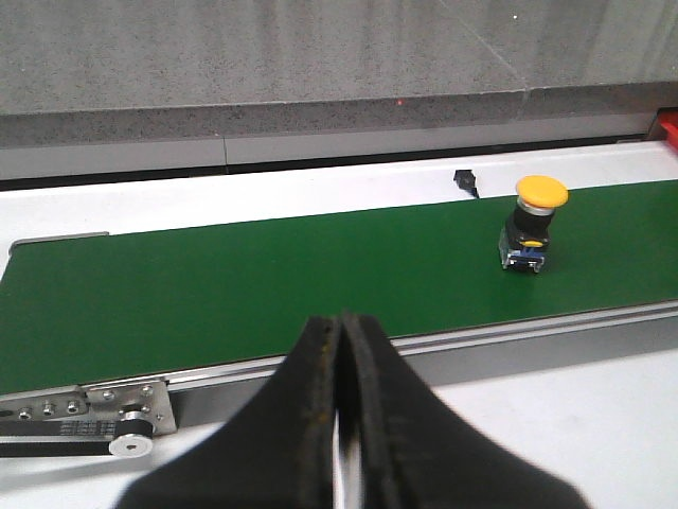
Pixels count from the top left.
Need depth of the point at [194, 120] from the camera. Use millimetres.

Roughly 587 mm

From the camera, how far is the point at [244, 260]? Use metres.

Roughly 0.433 m

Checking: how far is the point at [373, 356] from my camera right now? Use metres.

Roughly 0.096 m

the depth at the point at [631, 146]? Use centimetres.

Roughly 72.7 cm

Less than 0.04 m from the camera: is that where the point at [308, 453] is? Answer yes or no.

No

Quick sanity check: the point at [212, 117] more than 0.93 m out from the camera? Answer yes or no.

No

